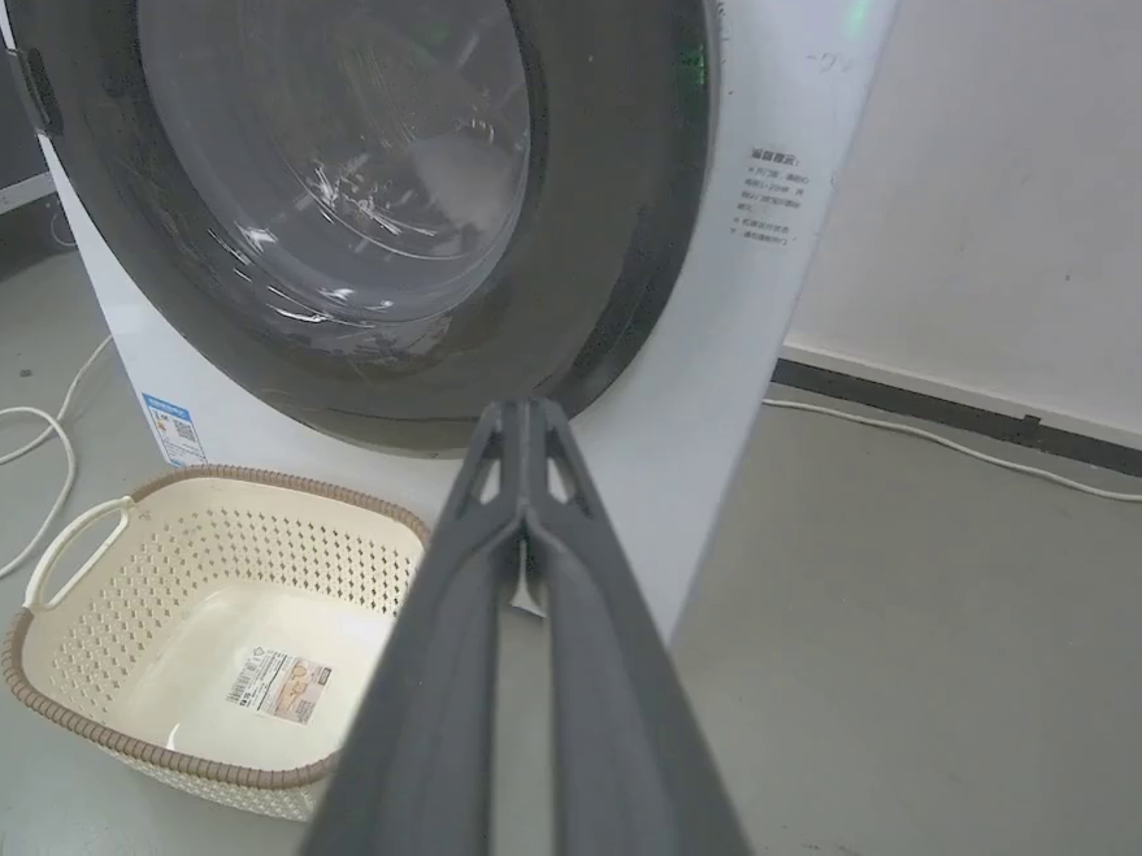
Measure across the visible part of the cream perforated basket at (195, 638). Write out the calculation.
Real size ≈ 25.4 cm
Opposite edges: (140, 769), (265, 473)
Size in the image = √((265 − 140)² + (769 − 473)²) = 321 px
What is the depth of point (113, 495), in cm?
75.7
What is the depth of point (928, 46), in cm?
66.8
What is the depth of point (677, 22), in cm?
25.2
